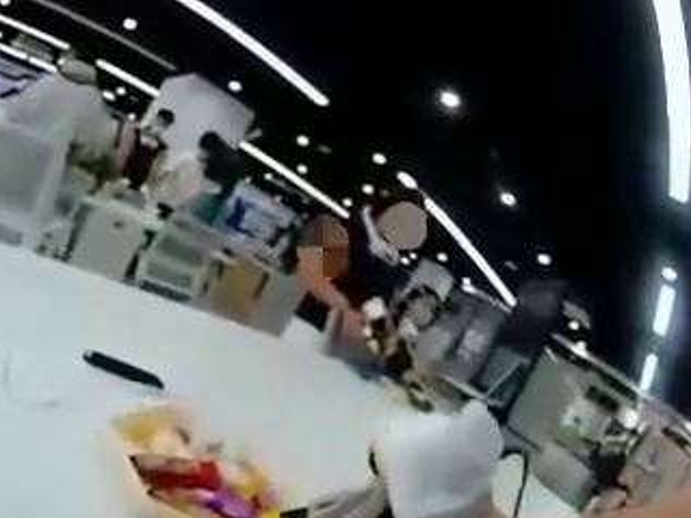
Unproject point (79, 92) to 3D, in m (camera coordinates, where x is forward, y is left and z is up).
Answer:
(1.759, 1.145, 0.832)

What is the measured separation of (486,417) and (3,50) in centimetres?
647.7

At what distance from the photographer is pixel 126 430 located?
39.2cm

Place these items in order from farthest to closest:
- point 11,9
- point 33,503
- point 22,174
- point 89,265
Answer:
point 11,9 → point 89,265 → point 22,174 → point 33,503

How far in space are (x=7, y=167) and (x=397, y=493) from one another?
69.10 inches

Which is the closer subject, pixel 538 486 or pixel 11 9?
pixel 538 486

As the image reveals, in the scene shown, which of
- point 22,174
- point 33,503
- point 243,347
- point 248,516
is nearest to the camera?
point 33,503

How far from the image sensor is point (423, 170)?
206.27 inches

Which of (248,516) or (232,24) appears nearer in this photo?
(248,516)

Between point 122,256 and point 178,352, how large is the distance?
2186mm

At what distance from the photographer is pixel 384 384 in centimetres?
164.1

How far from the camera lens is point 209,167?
3.723 metres

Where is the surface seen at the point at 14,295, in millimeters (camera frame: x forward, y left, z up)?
(578, 507, -35)

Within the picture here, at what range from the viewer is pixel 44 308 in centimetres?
60.2

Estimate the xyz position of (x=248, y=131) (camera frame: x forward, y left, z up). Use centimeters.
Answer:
(555.4, 114.9, 163.6)

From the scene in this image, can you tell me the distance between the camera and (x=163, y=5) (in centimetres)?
413.1

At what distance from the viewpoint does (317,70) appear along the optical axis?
173.08 inches

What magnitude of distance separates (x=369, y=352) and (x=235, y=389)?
3.159 feet

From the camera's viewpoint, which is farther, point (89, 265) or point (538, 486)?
point (89, 265)

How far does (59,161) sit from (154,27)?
410.2 centimetres

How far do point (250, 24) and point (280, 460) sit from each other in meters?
4.161

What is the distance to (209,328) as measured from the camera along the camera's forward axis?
1061 mm

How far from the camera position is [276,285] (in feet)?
15.146
